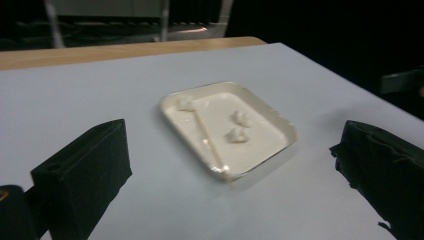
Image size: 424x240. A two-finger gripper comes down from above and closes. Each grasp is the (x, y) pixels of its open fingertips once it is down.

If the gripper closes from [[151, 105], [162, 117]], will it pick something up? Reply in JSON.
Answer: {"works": false, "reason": "finger_hits_object"}

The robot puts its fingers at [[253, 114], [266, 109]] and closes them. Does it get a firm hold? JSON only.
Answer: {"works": true}

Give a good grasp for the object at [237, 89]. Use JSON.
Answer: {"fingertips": [[170, 148], [196, 139]]}

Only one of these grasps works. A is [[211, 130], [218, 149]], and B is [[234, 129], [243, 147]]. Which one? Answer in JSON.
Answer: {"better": "B", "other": "misses"}

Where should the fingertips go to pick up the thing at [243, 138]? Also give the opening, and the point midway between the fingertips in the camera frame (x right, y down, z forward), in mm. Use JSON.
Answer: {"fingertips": [[222, 127], [253, 150]], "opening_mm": 53, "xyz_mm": [33, 24, 284]}

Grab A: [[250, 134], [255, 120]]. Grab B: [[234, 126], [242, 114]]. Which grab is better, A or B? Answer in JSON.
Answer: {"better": "B", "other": "slips"}

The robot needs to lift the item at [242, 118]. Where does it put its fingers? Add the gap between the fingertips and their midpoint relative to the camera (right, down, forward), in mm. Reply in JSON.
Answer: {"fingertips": [[228, 127], [248, 113]], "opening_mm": 51, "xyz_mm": [38, 0, 314]}

